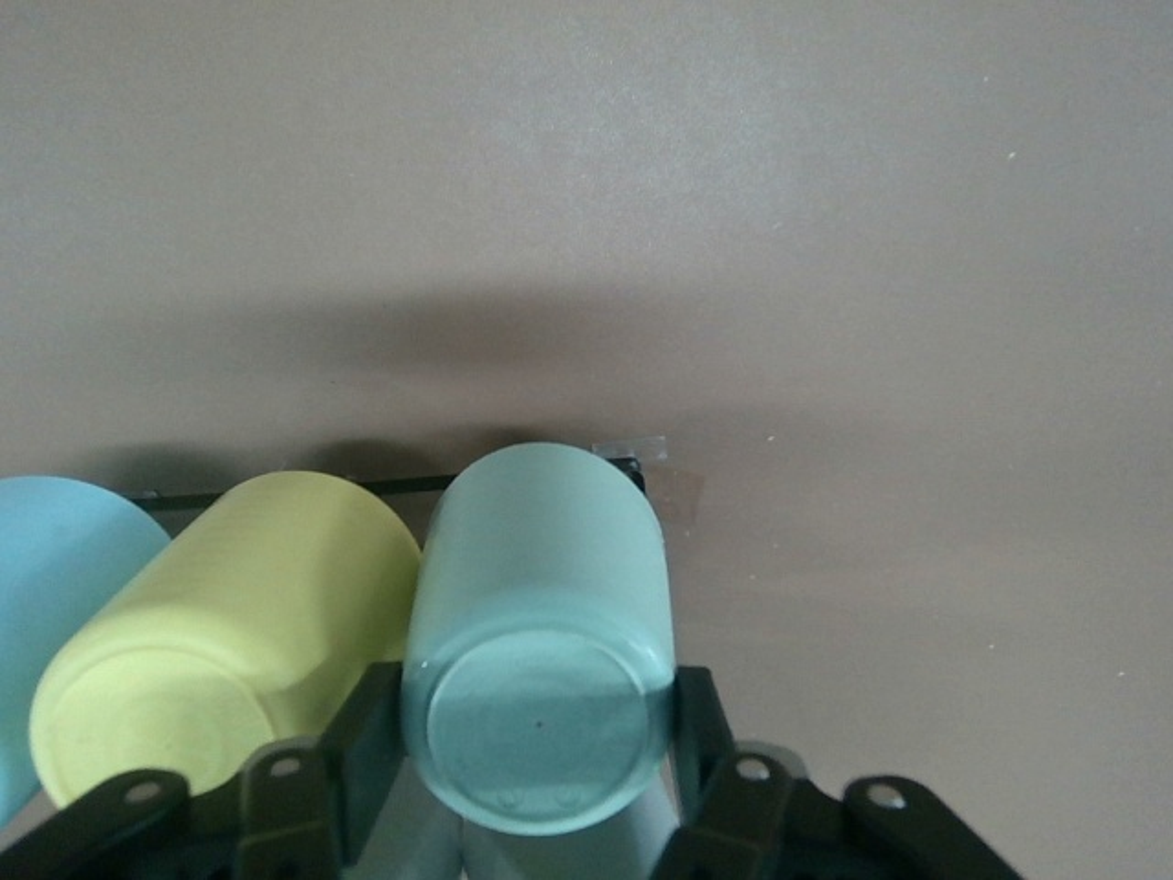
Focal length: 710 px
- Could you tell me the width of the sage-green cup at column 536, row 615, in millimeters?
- around 55 mm
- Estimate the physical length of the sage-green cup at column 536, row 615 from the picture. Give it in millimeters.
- around 98 mm
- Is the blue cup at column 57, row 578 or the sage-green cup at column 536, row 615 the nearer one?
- the sage-green cup
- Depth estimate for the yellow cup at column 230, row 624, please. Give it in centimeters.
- around 14.2 cm
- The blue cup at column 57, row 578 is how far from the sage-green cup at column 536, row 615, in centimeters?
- around 12.1 cm
